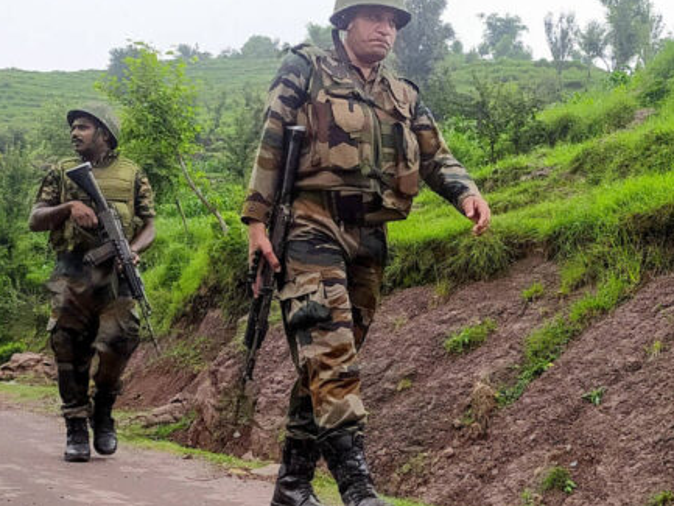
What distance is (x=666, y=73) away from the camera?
37.0ft

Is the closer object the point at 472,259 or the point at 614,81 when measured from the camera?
the point at 472,259

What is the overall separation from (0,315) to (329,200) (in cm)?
1897

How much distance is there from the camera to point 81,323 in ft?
18.8

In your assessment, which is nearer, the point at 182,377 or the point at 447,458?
the point at 447,458

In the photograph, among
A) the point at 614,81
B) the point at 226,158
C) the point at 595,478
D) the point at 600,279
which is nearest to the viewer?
the point at 595,478

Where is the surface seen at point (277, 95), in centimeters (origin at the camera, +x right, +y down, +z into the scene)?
(-28, -73, 381)

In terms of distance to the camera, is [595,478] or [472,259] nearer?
[595,478]

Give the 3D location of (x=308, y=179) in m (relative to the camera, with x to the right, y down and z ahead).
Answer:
(-0.13, -0.33, 3.72)

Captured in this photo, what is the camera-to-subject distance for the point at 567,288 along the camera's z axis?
573cm

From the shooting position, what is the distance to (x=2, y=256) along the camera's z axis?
2018 centimetres

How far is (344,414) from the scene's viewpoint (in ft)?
10.7

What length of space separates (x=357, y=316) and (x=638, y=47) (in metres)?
63.9

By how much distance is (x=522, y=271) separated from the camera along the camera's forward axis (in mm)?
6322

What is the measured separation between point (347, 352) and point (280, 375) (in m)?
3.38

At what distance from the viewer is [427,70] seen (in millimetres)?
60461

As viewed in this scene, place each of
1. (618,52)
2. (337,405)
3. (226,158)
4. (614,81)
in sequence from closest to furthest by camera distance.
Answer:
(337,405), (614,81), (226,158), (618,52)

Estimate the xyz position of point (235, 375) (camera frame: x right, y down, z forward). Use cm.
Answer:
(-87, 106, 696)

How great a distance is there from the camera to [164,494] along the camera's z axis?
422 cm

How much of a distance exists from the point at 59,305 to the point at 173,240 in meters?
12.3

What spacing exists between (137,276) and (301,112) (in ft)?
7.69

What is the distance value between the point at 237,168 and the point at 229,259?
9.83 m

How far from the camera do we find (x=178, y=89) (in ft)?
49.0
